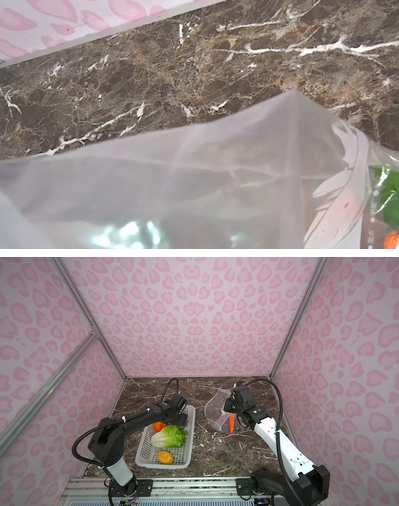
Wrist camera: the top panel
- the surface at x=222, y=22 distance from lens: 502 mm.
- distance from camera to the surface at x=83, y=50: 667 mm.
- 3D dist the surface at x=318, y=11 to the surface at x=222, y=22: 147 mm.
